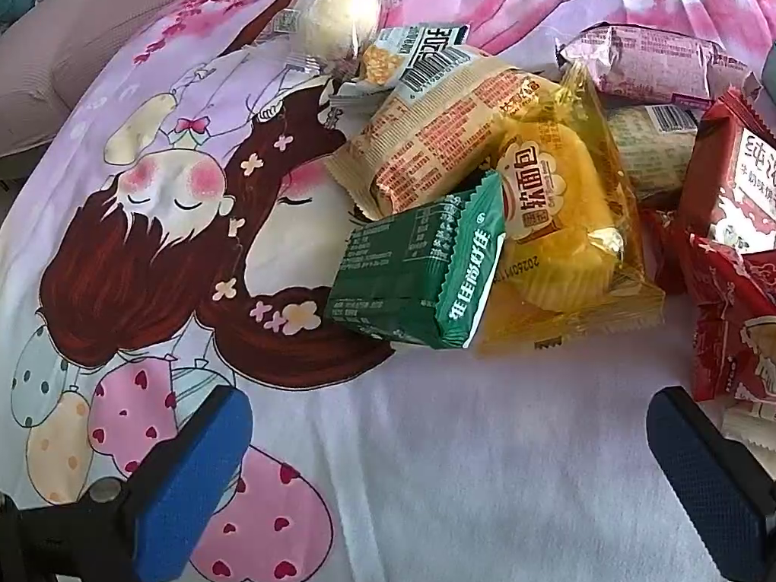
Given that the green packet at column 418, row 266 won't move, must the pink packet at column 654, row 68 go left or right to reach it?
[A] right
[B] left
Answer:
B
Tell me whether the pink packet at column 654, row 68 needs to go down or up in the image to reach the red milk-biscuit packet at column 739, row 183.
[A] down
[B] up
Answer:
A
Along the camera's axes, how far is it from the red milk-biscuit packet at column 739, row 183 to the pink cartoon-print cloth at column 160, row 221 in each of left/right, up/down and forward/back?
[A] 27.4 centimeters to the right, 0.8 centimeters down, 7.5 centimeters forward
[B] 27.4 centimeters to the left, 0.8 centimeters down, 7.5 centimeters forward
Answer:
B
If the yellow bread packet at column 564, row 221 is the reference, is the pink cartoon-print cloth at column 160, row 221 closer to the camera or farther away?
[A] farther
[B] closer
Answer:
A
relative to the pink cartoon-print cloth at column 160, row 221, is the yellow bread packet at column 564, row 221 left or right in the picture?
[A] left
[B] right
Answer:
B
